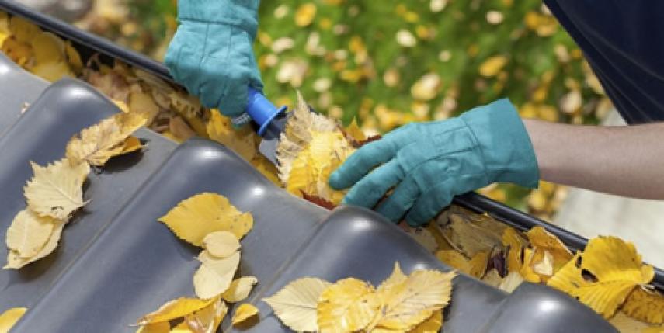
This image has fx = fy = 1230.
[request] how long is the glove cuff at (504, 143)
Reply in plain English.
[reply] The true length of the glove cuff at (504, 143), not its pixel size, is 0.1m.
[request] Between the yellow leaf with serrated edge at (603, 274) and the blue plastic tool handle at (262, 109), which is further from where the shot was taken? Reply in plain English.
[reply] Between the blue plastic tool handle at (262, 109) and the yellow leaf with serrated edge at (603, 274), the more distant from the lens is the blue plastic tool handle.
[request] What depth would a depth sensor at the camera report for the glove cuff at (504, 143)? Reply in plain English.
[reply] Judging by eye, the glove cuff at (504, 143) is 1.4m from the camera.
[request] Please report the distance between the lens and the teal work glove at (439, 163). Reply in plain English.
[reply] From the viewpoint of this photo, the teal work glove at (439, 163) is 1.4m away.
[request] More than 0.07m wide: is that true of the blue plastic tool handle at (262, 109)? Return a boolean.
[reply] false
